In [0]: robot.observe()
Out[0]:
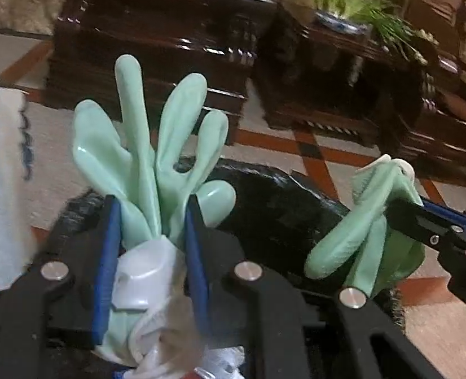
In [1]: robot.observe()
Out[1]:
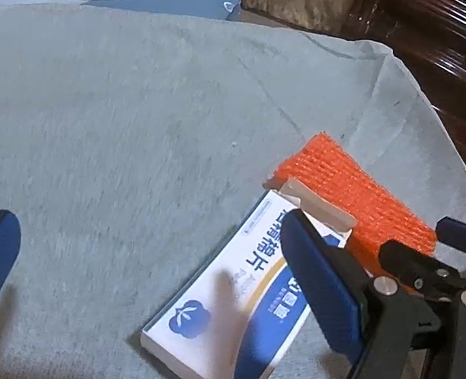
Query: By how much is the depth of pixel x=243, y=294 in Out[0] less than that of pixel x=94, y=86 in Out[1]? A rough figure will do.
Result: 21cm
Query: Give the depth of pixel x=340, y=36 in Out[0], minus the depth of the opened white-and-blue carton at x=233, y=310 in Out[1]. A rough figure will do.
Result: 120cm
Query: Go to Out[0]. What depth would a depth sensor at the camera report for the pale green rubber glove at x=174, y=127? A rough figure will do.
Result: 13cm
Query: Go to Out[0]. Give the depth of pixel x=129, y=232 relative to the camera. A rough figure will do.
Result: 12cm
